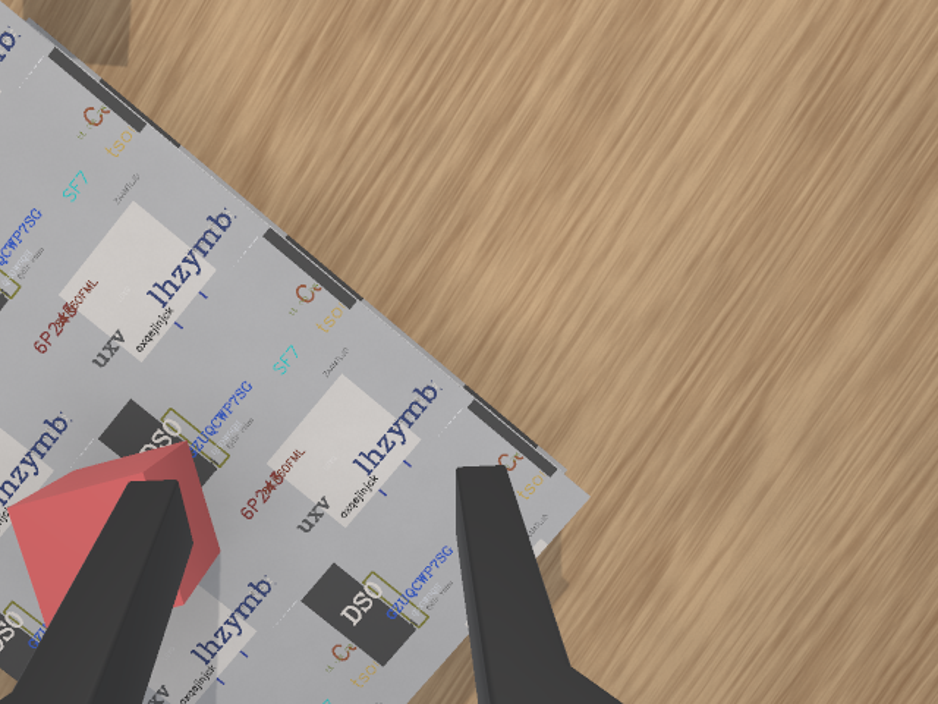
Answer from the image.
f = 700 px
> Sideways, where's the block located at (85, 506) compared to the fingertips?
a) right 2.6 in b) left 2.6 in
b) left 2.6 in
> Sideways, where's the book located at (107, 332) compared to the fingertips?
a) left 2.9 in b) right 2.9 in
a) left 2.9 in
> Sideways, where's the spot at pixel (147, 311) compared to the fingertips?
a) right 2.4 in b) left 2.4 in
b) left 2.4 in
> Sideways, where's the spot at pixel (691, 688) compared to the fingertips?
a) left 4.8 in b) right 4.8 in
b) right 4.8 in
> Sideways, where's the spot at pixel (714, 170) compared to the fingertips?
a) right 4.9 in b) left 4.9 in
a) right 4.9 in
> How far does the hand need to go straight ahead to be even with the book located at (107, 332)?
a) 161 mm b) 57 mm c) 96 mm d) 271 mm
c) 96 mm
